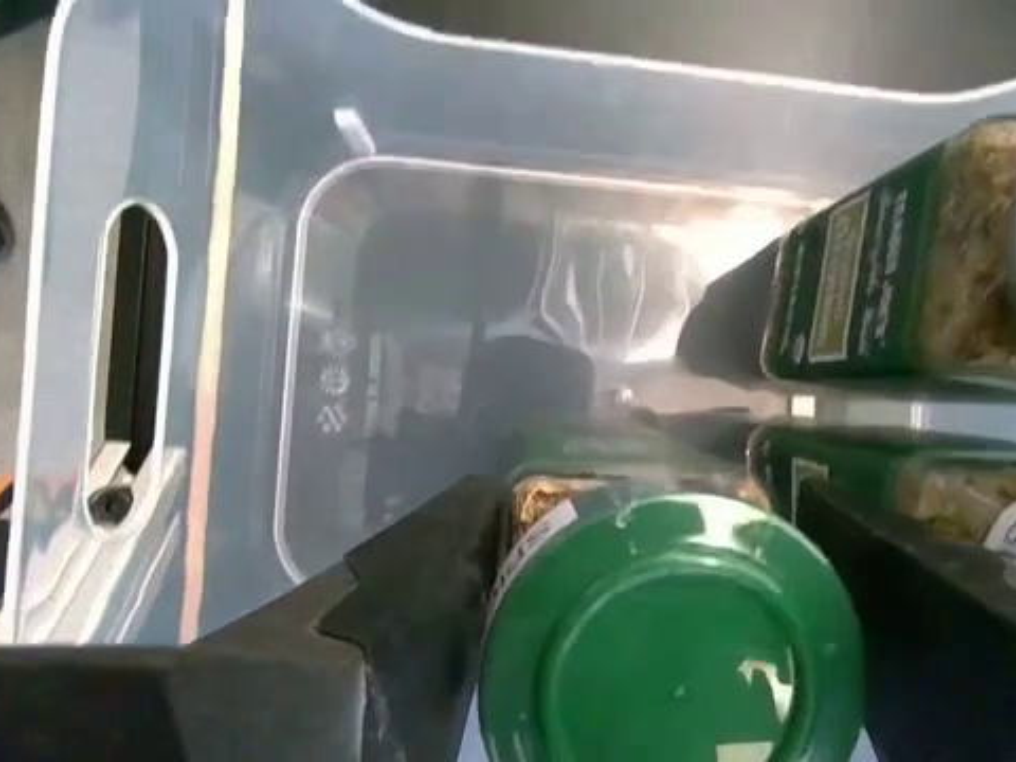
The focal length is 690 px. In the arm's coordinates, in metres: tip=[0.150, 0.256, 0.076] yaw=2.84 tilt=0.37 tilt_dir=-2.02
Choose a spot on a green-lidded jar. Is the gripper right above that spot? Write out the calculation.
Green-lidded jar: pixel (659, 648)
Going straight down, the gripper lands at: (652, 502)
Gap right in the picture: about -0.004 m
Gap up in the picture: about -0.010 m
Picture right, in the arm's axes = (cos(yaw), sin(yaw)) = (cos(2.84), sin(2.84)) = (-0.955, 0.297)
Picture up, in the arm's axes = (-sin(yaw), cos(yaw)) = (-0.297, -0.955)
Move = gap right * picture right + gap up * picture up = -0.004 * (-0.955, 0.297) + (-0.010) * (-0.297, -0.955) = (0.007, 0.008) m
New position = tip + move = (0.150, 0.256) + (0.007, 0.008) = (0.157, 0.264) m
Distance to move = sqrt(0.007^2 + 0.008^2) = 0.011 m
Lined up (within 0.02 m)? 0.011 < 0.02, so yes
